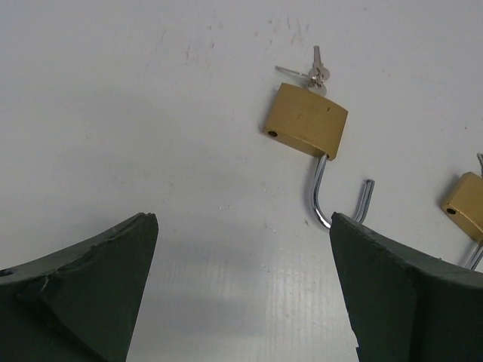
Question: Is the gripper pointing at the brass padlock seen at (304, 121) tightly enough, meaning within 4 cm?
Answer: nope

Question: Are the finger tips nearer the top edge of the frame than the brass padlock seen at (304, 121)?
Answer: Nope.

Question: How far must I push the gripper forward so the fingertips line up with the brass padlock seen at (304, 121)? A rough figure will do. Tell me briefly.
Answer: 12 cm more.

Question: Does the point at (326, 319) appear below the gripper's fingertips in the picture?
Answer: Yep.

